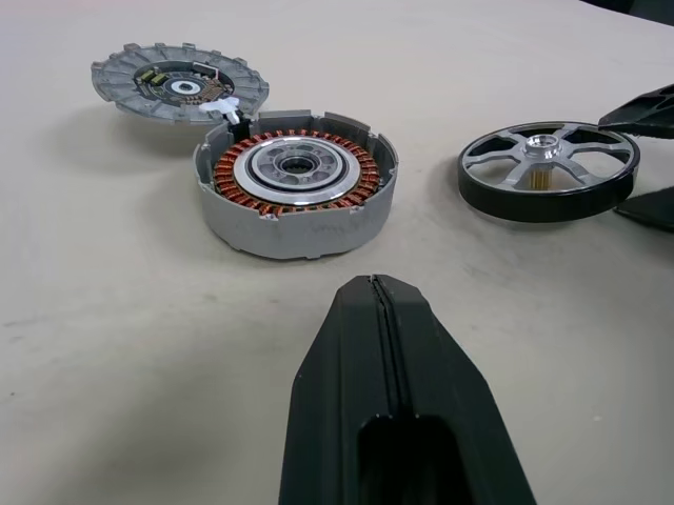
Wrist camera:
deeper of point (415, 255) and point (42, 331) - point (415, 255)
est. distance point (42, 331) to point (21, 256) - 46mm
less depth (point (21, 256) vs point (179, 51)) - point (21, 256)
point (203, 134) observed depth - 259mm
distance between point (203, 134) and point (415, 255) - 156mm
